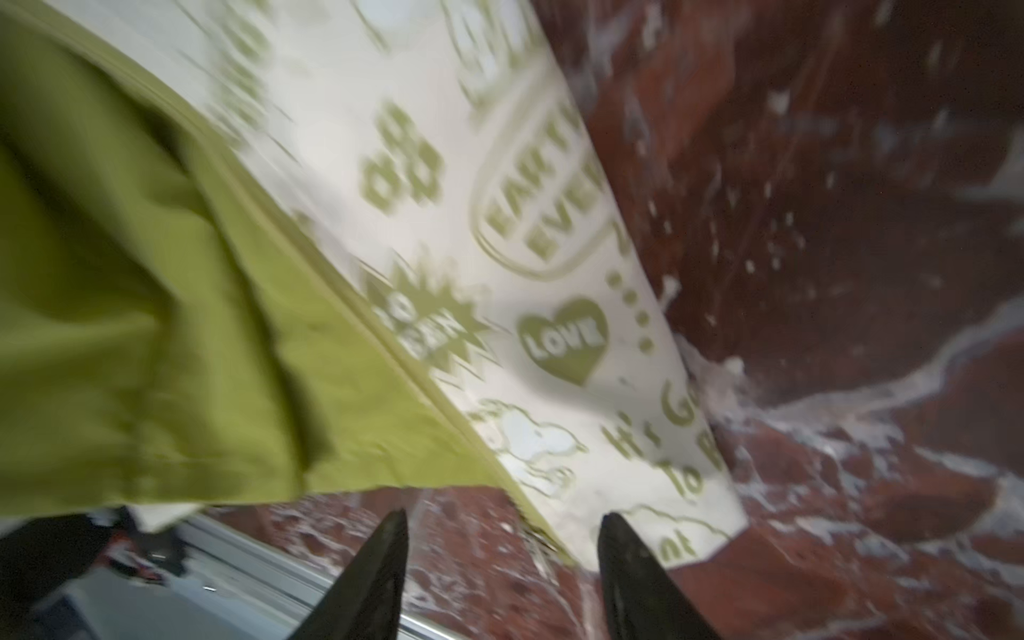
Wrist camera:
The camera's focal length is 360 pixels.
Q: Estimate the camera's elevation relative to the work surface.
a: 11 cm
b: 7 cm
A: a: 11 cm
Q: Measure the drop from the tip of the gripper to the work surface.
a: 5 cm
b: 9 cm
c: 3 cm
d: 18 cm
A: a: 5 cm
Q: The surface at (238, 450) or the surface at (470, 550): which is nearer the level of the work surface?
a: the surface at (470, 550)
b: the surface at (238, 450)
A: a: the surface at (470, 550)
